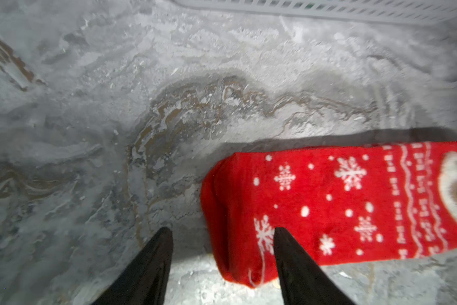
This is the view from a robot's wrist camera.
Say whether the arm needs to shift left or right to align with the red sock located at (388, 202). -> Right for the red sock located at (388, 202).
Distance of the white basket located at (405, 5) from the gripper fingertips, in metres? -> I'd put it at 0.230 metres.
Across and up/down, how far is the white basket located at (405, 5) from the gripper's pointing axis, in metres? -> The gripper should go 0.157 metres right and 0.115 metres up.
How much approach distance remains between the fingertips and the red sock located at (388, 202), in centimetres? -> 3.9 centimetres forward.
